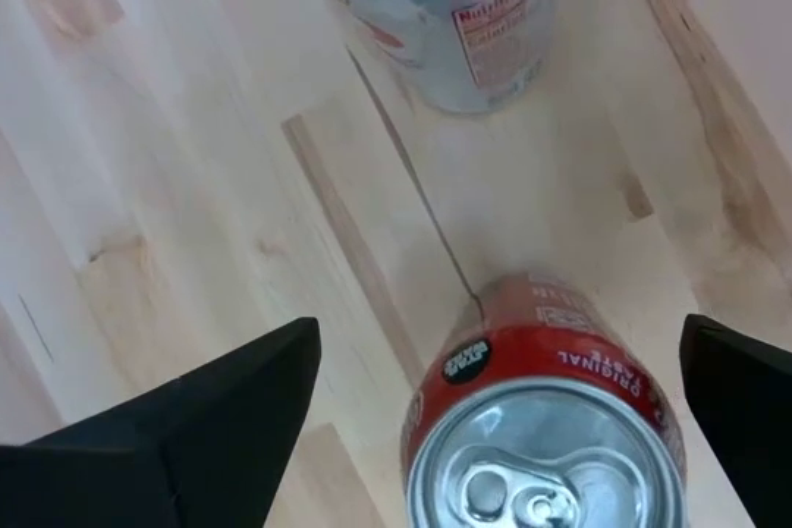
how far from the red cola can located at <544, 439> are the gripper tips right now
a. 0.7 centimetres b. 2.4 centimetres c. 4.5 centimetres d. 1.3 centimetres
b.
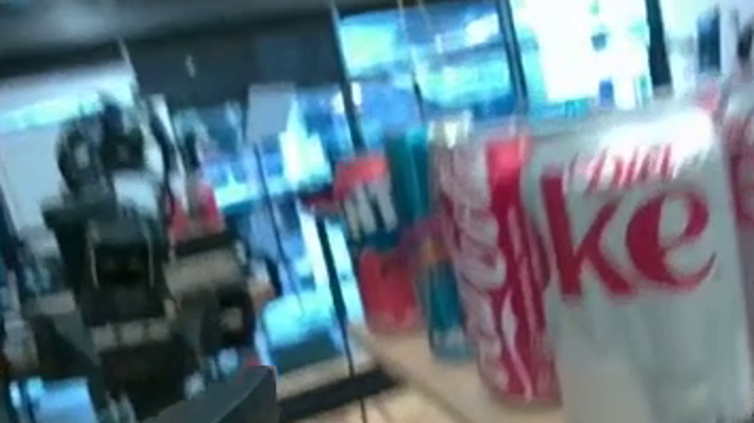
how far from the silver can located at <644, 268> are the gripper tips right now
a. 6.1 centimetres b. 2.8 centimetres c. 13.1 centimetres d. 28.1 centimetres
c.
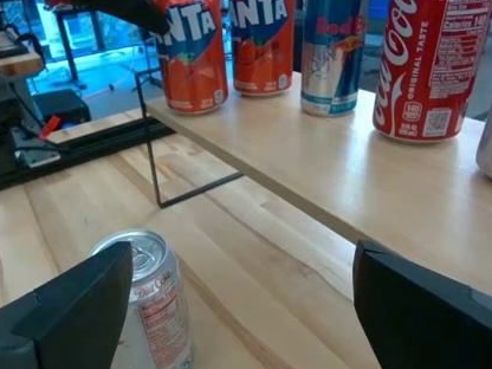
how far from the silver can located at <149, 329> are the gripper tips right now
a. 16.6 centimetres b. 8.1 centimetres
a.
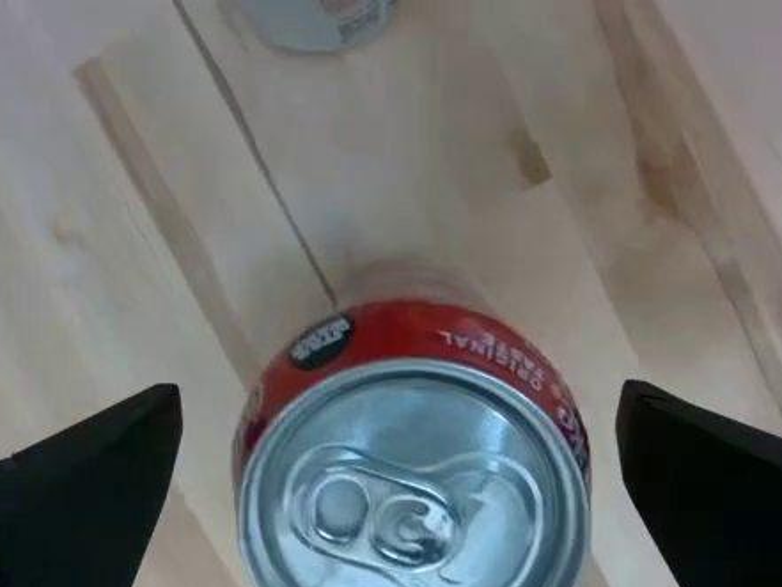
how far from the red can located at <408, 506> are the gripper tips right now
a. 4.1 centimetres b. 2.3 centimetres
b.
